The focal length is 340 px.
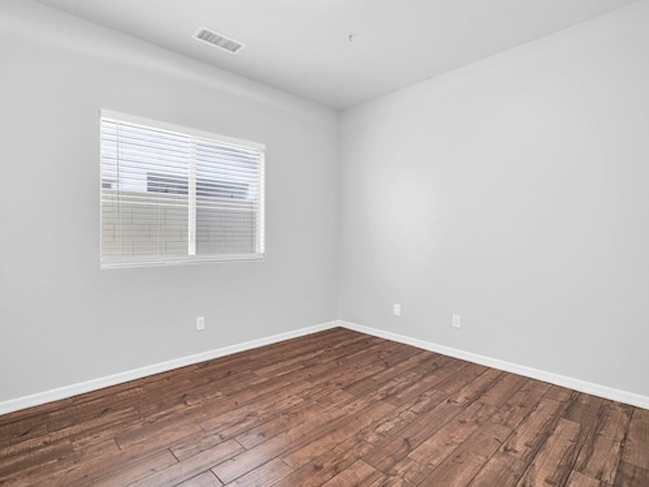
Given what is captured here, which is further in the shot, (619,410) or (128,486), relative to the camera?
(619,410)

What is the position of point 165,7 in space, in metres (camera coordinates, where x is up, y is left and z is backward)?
(1.77, 1.20, -2.49)

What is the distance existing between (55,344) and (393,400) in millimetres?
2590

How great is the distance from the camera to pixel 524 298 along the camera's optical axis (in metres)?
3.15

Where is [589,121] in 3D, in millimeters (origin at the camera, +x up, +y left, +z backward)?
(970, -2098, -2792)

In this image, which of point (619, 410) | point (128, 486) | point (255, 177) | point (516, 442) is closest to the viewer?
point (128, 486)

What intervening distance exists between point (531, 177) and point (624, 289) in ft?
3.64

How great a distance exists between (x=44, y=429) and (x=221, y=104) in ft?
9.92

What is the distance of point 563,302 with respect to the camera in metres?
2.94

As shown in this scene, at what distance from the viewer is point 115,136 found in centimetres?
278

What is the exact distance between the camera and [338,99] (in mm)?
4309

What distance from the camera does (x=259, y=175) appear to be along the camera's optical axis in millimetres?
3834

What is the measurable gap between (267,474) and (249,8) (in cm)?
309

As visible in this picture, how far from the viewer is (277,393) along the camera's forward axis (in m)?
2.70

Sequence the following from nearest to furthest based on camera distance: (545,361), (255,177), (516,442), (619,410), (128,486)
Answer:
(128,486), (516,442), (619,410), (545,361), (255,177)

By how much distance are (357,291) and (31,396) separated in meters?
3.37

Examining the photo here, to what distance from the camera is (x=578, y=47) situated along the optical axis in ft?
9.28

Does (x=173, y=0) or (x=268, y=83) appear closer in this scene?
(x=173, y=0)

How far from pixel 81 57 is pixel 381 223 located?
333cm

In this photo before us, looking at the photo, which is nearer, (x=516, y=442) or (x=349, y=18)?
(x=516, y=442)

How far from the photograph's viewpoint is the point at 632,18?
2598 mm

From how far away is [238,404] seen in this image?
2.51m

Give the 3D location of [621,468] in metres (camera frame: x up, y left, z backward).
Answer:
(-1.20, -1.58, -1.91)
